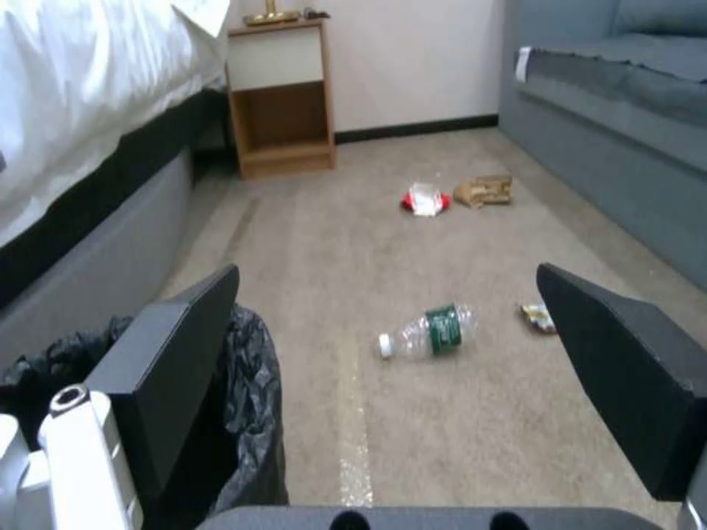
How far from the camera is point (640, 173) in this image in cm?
84.6

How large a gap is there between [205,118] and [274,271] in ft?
2.409

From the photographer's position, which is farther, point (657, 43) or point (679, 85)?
point (657, 43)

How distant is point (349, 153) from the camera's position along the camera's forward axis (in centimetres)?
167.9

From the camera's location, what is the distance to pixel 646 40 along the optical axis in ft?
3.755

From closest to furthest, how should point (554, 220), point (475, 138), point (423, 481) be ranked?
1. point (423, 481)
2. point (554, 220)
3. point (475, 138)

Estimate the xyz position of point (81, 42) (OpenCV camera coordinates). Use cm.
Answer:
(-49.6, -30.9, 64.7)

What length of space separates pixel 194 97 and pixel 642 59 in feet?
4.389

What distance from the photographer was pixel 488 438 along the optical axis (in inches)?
20.85

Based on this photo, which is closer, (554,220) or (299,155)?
(554,220)

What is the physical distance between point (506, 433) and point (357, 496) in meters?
0.231

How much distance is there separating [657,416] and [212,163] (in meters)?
1.896

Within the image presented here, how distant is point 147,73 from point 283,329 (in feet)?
1.832

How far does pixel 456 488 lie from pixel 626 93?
836mm

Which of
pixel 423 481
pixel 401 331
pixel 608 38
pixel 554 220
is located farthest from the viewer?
pixel 608 38

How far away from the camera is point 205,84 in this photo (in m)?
1.352

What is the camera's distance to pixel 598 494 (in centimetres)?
45.6

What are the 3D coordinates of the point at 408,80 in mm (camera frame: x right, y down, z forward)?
(253, -681, 1728)

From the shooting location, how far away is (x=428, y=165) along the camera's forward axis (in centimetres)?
147.2

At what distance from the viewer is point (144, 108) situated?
33.11 inches

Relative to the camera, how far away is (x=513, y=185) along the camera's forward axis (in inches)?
48.64

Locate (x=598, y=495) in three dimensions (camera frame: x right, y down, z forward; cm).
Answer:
(30.9, 21.5, 45.5)
